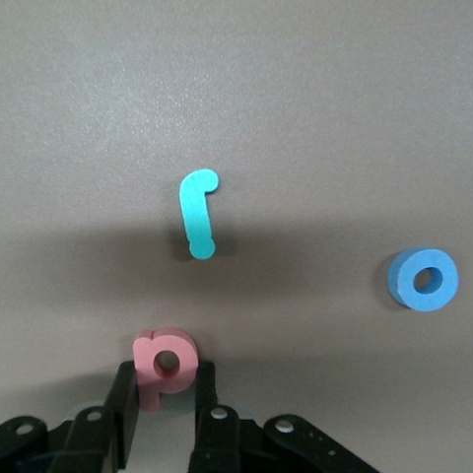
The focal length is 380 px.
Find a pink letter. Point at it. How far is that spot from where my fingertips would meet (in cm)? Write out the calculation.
Where the fingertips would meet: at (165, 385), depth ~ 16.4 cm
Pink letter: at (157, 381), depth ~ 15.1 cm
Forward = object depth - fingertip depth = 15.1 - 16.4 = -1.3 cm
Right of the fingertips ~ -0.2 cm
Down from the fingertips ~ -0.6 cm
Straight-line distance = sqrt(forward**2 + right**2 + down**2) = sqrt((-1.3)**2 + (-0.2)**2 + (-0.6)**2) = 1.4 cm
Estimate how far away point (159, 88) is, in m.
0.144
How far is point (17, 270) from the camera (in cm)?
15.2
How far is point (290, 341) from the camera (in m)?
0.159
